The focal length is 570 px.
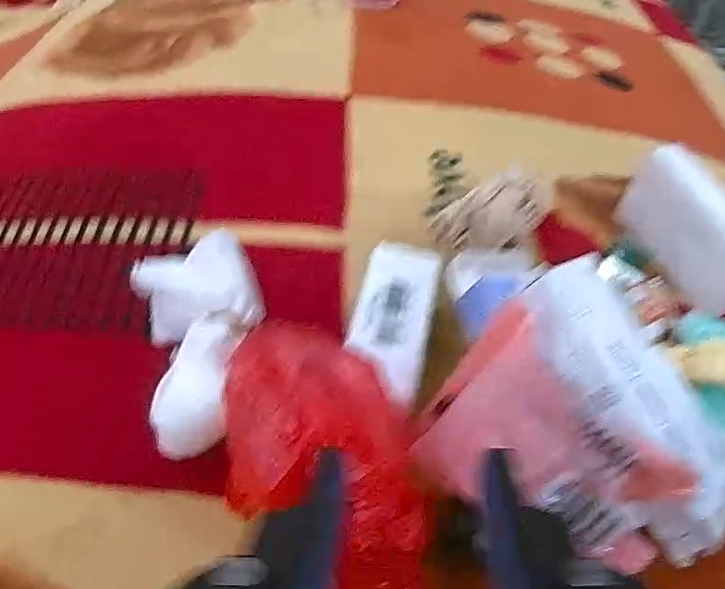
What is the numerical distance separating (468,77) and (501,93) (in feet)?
0.092

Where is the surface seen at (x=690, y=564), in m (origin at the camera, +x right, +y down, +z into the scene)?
(0.132, 0.109, 0.185)

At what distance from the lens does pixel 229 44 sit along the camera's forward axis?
1.258ft

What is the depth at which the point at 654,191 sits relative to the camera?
0.275m

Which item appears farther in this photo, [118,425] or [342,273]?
[342,273]

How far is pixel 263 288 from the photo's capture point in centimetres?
25.0

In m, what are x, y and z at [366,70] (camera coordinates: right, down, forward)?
(0.001, -0.156, 0.376)

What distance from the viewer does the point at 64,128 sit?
311 mm

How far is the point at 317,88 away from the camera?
35.6cm

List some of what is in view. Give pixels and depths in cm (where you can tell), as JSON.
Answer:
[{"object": "barcode", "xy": [390, 318], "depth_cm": 21.1}, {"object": "red plastic bag", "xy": [325, 438]}, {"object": "knotted white tissue wad", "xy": [200, 336], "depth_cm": 19.2}, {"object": "pinkish clear bag", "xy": [483, 421]}]

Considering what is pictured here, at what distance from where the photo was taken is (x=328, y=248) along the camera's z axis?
26.9 centimetres

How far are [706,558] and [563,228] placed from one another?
7.34 inches

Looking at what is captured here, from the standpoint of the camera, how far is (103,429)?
200 millimetres

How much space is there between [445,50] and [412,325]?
11.30 inches

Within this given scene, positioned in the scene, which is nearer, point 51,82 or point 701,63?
point 51,82

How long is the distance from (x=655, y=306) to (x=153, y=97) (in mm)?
312

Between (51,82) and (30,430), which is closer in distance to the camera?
(30,430)

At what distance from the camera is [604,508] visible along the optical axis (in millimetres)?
152
